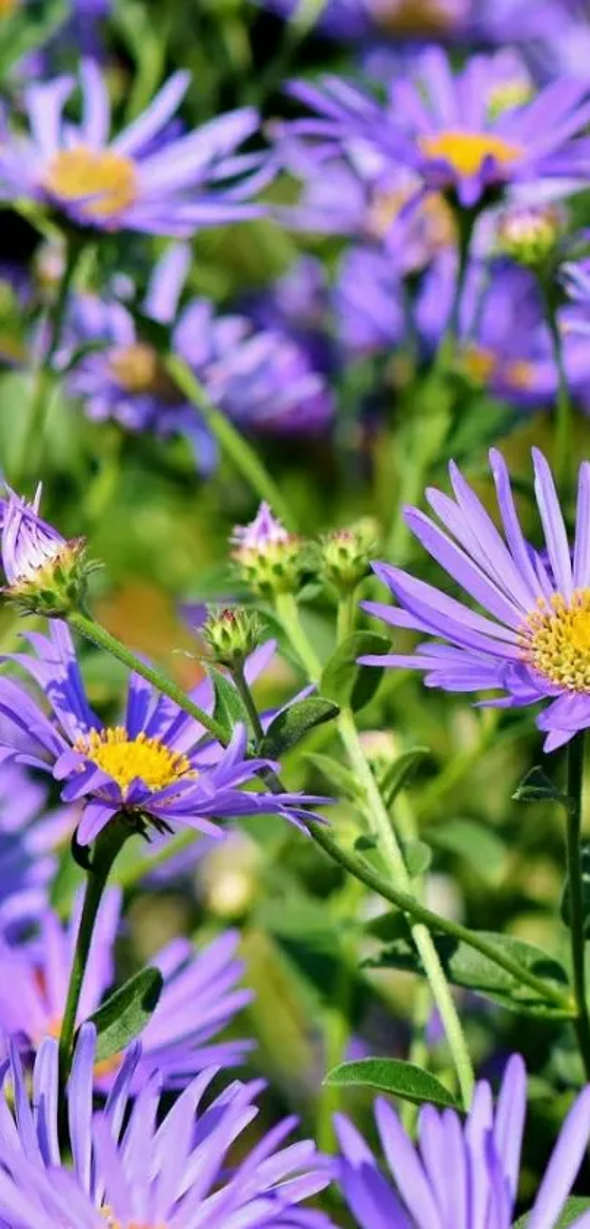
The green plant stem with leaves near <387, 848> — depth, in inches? about 14.6 in
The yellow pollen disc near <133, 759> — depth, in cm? about 36.7 cm
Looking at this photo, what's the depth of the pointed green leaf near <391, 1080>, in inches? about 13.8 in
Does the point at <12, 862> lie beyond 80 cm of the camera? no
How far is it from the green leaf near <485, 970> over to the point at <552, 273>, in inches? about 4.9 in
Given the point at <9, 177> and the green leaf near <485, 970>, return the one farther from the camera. the point at <9, 177>
